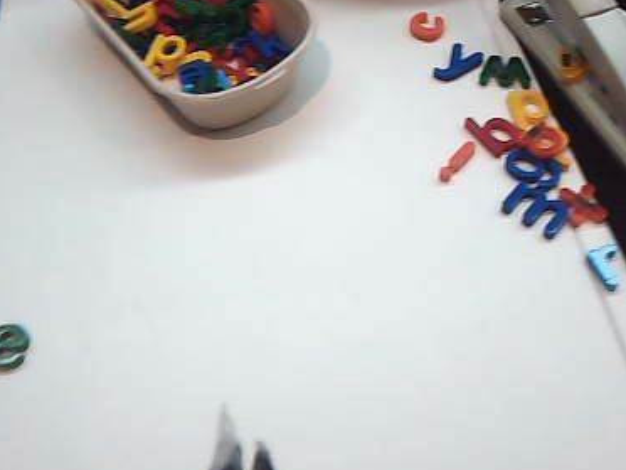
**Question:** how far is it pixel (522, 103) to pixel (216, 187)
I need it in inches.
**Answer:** Around 7.7 inches.

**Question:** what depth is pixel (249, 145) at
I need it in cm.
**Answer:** 46.9 centimetres, roughly.

